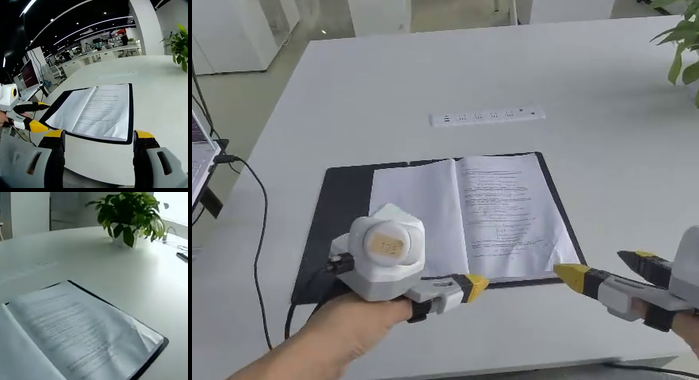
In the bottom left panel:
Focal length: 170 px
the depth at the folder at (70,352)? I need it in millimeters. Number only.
251
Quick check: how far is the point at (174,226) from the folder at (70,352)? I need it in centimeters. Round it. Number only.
234
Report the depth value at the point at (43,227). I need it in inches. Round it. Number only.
113
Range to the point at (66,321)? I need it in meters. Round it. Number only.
0.32
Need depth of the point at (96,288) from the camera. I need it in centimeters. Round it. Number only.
46
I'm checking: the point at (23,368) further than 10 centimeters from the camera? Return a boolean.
True
